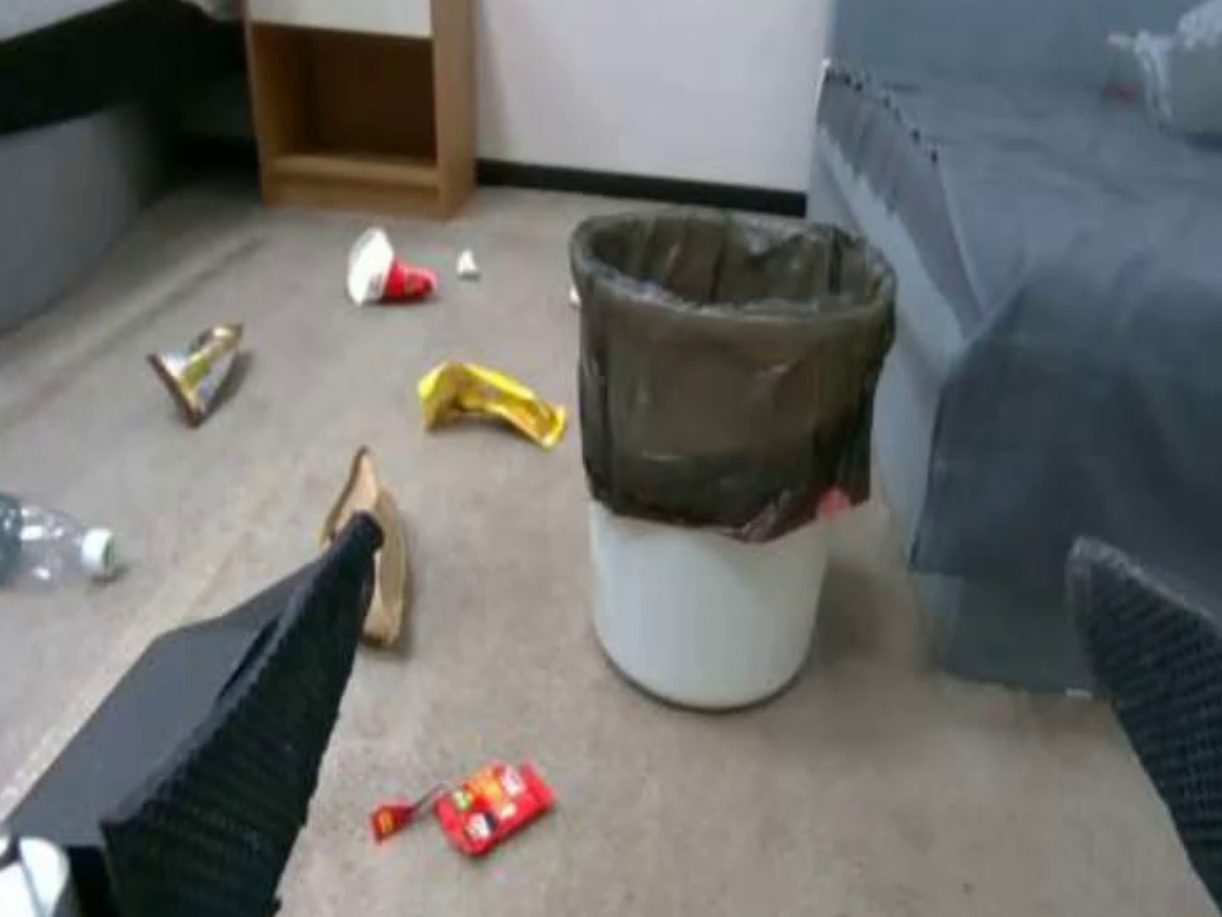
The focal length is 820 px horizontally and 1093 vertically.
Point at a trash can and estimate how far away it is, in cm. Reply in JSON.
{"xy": [732, 331], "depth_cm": 51.7}
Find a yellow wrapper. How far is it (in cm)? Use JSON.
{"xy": [197, 369], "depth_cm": 96.4}
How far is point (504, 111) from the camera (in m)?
1.869
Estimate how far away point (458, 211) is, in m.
1.720
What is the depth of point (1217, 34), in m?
1.012
